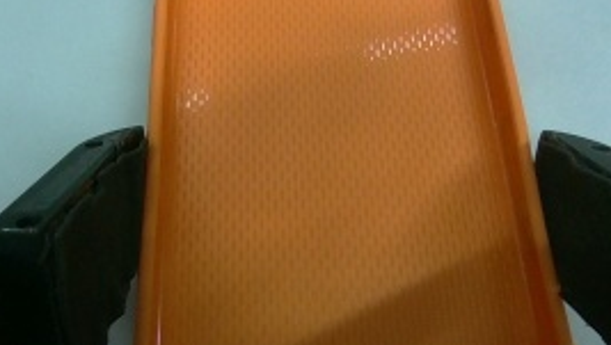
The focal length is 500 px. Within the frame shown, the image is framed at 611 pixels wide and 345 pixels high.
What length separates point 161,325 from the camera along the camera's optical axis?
0.262 ft

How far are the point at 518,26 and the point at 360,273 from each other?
7.6cm

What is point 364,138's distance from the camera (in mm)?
90

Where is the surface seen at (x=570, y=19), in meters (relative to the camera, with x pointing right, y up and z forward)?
(0.065, 0.038, 0.120)

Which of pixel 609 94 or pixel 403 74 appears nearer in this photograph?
pixel 403 74

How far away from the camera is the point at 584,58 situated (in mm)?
117

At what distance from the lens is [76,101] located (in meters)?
0.111

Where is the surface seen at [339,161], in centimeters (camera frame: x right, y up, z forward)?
(0.6, 0.2, 8.8)

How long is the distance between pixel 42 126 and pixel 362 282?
79 millimetres

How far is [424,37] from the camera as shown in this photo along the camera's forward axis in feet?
0.317

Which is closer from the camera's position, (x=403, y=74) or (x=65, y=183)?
(x=65, y=183)

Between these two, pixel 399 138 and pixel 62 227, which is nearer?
pixel 62 227

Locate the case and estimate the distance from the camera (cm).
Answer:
(335, 188), 8.7 cm

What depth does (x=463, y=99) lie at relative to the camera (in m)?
0.093

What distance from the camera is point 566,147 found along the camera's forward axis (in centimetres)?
8.1

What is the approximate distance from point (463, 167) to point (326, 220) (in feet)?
0.086

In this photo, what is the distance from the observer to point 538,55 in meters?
0.117

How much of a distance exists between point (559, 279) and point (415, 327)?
2.4 cm
